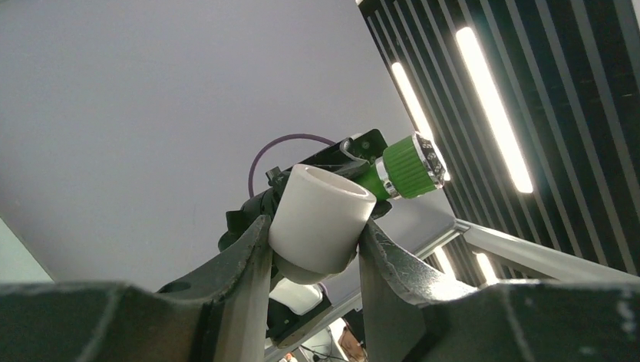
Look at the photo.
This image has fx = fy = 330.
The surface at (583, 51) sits 1.53 m from the camera.
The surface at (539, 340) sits 0.03 m from the camera.
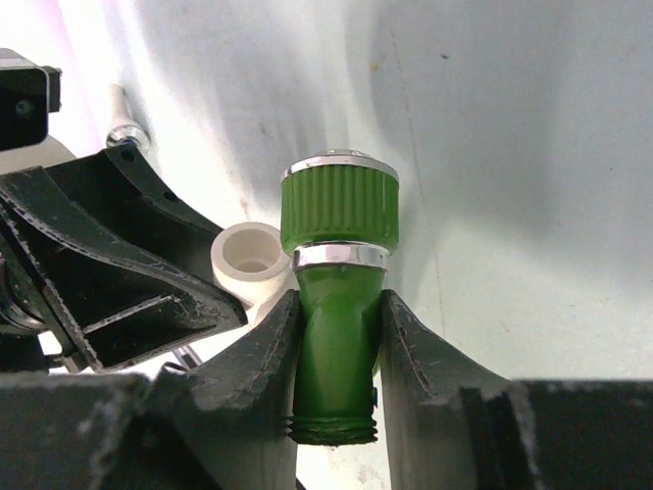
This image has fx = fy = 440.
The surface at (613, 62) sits 0.09 m from the camera.
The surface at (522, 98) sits 0.11 m from the camera.
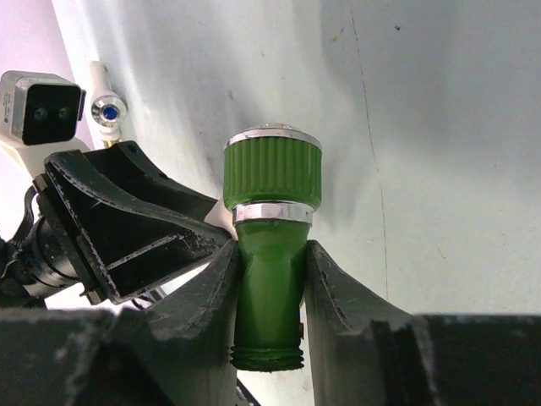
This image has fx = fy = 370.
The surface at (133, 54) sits 0.36 m from the camera.
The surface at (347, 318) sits 0.07 m from the camera.
